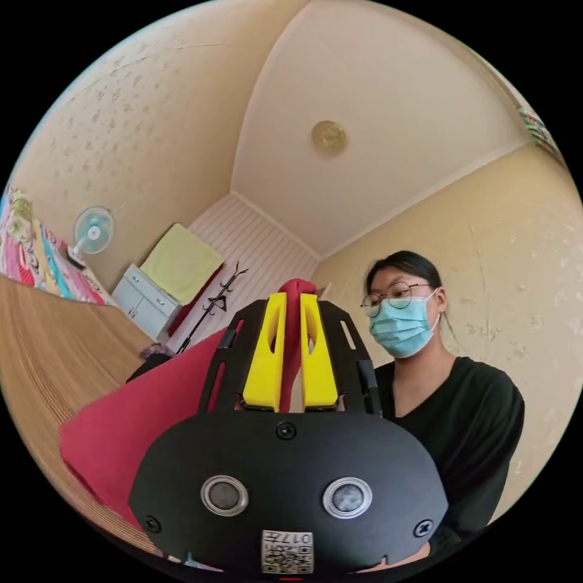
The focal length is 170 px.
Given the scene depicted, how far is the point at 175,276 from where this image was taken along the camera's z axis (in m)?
2.702

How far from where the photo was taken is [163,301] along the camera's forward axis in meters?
2.373

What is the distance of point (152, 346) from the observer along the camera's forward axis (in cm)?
107.3

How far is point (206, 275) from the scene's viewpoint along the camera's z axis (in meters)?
2.965

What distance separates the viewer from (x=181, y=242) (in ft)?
9.251

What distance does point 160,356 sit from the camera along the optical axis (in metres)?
0.987

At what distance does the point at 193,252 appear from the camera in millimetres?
2910

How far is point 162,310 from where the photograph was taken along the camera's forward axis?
2.344m
